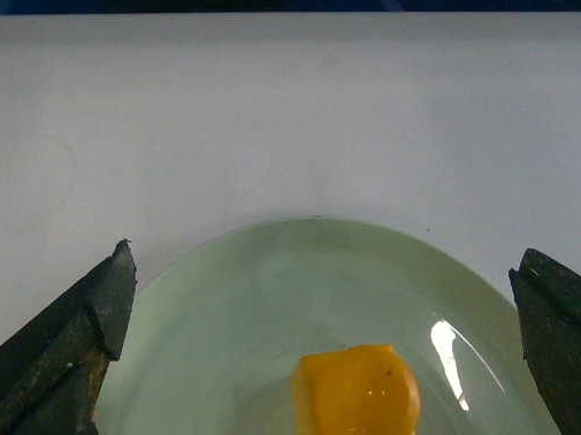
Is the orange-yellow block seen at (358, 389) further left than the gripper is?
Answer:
no
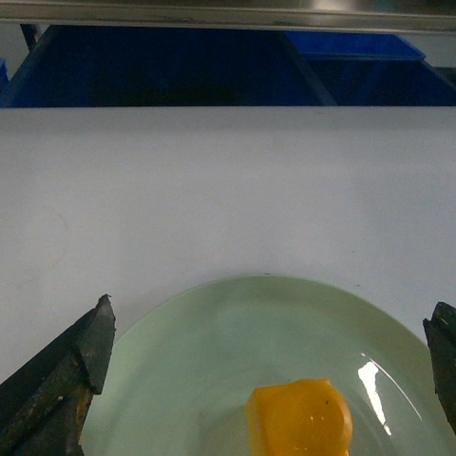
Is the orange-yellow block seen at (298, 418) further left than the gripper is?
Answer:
no
